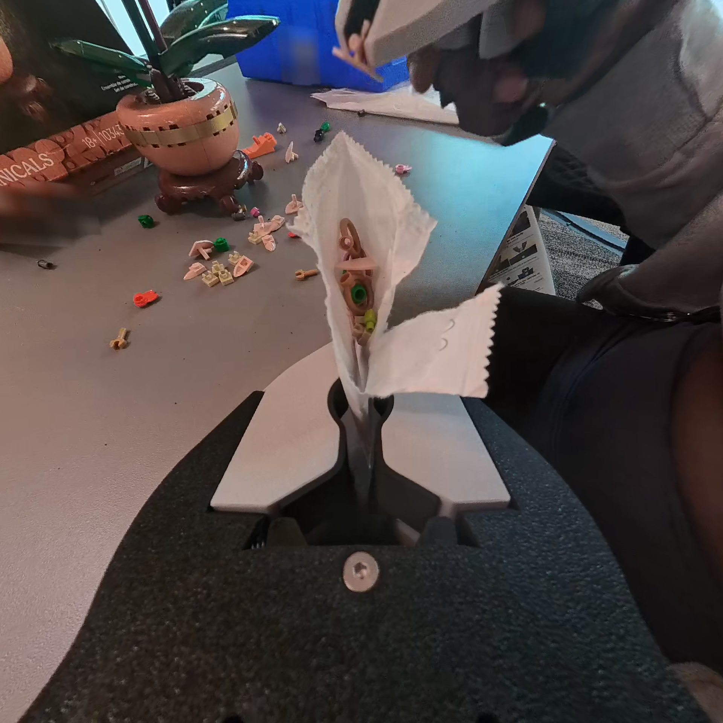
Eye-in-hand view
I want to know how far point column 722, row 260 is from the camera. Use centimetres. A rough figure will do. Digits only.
20
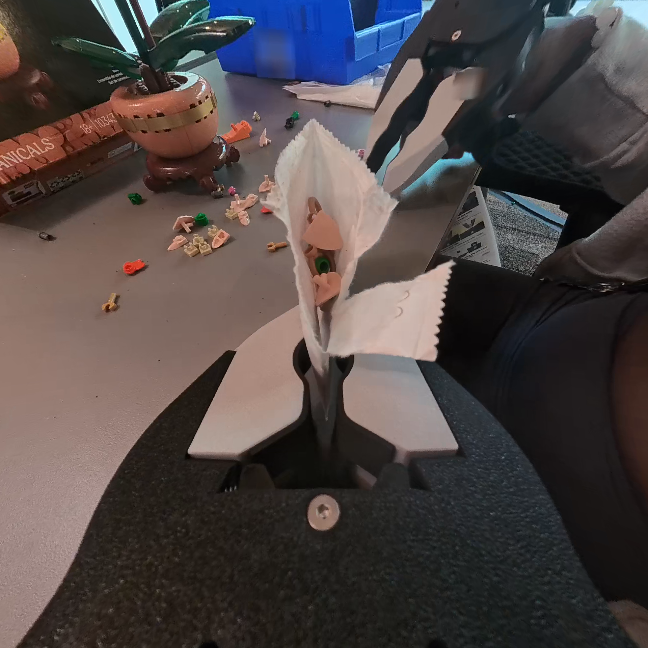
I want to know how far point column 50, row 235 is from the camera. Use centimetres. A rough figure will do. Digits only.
23
